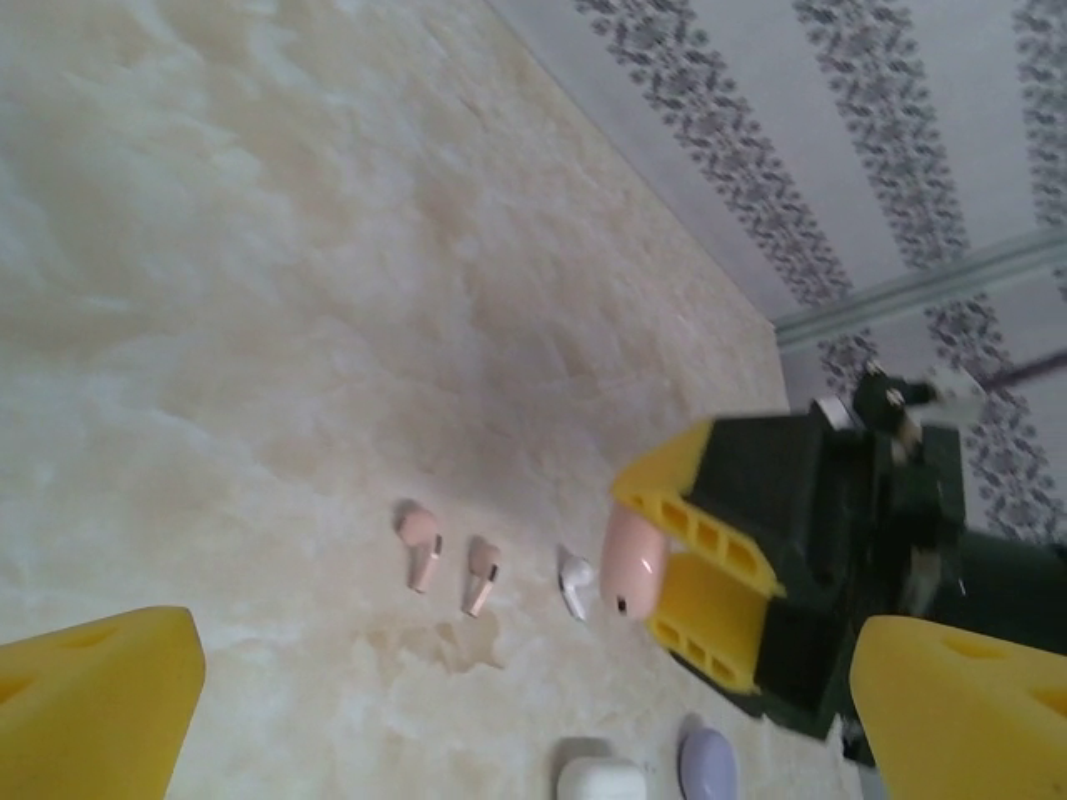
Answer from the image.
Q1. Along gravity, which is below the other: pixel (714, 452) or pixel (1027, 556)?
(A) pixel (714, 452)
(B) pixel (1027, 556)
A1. A

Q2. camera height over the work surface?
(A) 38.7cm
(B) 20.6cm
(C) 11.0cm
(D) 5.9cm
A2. B

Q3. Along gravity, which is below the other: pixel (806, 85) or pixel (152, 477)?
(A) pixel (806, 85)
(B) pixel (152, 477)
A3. B

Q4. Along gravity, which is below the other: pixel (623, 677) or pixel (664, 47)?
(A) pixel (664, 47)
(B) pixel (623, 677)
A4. B

